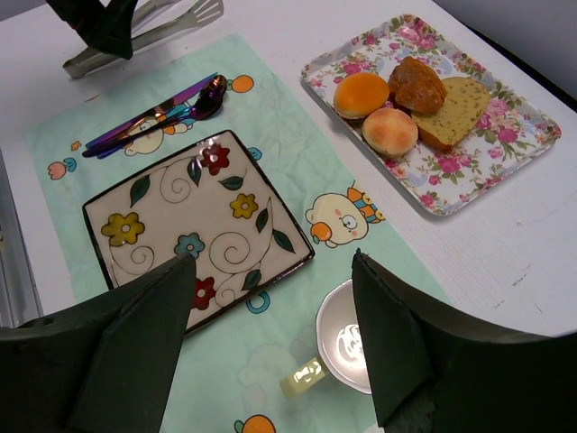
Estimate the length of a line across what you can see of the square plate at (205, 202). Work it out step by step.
True span ~ 21.4 cm
Opposite edges: (108, 285), (273, 187)
Span in the image = sqrt((273 - 108)**2 + (285 - 187)**2) = 192 px
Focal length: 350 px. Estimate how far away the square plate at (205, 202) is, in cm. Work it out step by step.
Distance = focal length * true span / span in the image = 350 * 21.4 / 192 = 39.0 cm
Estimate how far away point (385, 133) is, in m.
0.419
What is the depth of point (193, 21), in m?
0.579
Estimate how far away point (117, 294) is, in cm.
9.4
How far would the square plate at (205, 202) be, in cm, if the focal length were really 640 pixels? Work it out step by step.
Distance = focal length * true span / span in the image = 640 * 21.4 / 192 = 71.3 cm
